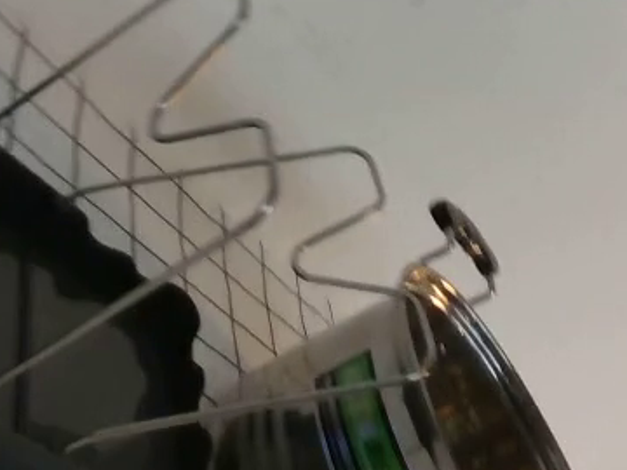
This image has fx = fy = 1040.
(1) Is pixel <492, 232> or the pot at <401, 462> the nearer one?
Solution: The pot at <401, 462>.
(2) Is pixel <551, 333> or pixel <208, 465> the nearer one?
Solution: Pixel <208, 465>.
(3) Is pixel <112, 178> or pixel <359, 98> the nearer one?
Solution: Pixel <112, 178>.
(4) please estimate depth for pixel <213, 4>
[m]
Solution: 0.642 m.
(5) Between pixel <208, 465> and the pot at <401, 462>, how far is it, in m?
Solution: 0.105 m.
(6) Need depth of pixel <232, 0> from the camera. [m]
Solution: 0.643 m.
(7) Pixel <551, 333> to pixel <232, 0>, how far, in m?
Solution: 0.467 m.
